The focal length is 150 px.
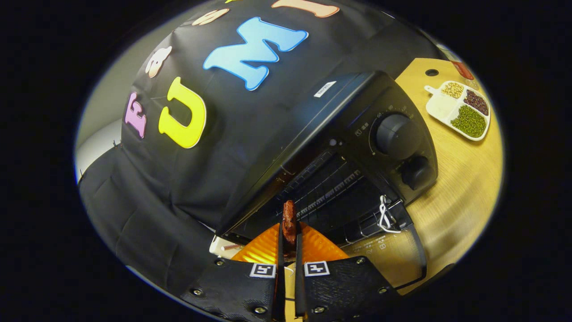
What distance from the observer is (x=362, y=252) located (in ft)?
0.479

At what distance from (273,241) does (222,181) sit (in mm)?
631

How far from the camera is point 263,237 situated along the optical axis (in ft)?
0.343

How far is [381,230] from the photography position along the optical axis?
13.0 cm

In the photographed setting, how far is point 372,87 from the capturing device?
67mm

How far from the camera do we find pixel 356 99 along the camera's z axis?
0.244ft

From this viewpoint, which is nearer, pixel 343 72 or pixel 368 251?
pixel 368 251

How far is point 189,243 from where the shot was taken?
717mm

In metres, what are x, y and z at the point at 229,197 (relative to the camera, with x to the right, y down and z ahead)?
(-0.304, 0.195, 0.684)

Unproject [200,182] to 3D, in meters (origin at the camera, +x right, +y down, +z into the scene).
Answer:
(-0.446, 0.107, 0.637)

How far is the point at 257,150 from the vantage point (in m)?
0.533

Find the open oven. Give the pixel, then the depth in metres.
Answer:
[357, 147], 0.097 metres

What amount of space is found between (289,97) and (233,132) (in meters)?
0.246

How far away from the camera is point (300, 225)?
0.416 feet

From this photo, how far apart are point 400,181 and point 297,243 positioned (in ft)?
0.408

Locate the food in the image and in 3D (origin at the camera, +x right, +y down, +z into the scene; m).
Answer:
(289, 219), at (0.002, 0.056, 0.119)

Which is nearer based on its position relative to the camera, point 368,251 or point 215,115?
point 368,251

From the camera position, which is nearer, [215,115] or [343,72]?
[343,72]

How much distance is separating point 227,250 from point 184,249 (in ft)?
2.801
